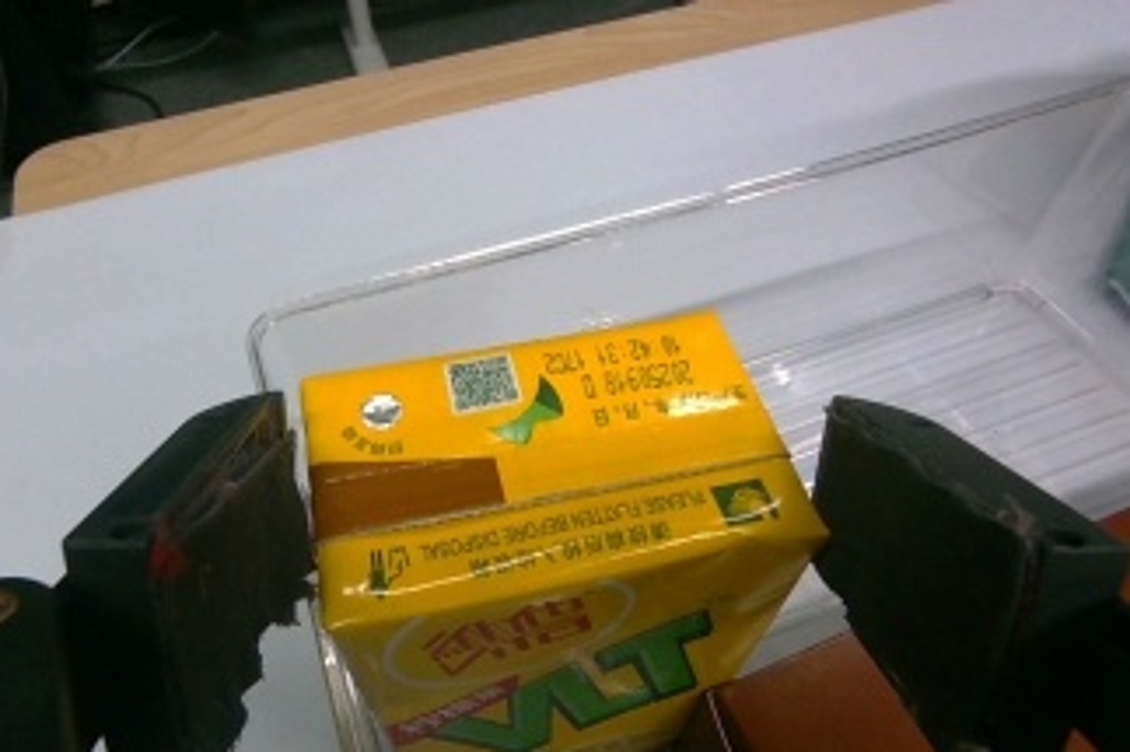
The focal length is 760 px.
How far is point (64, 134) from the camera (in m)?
1.34
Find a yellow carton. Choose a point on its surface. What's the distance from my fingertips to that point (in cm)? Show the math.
Where the fingertips would meet: pixel (547, 471), depth ≈ 11.4 cm
Yellow carton: pixel (568, 522), depth ≈ 9.7 cm
Forward = object depth - fingertip depth = 9.7 - 11.4 = -1.7 cm
Right of the fingertips ≈ 0.1 cm
Down from the fingertips ≈ 0.6 cm
Distance = √(forward² + right² + down²) = √((-1.7)² + 0.1² + 0.6²) = 1.8 cm
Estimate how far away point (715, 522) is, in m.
0.10
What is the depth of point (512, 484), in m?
0.10
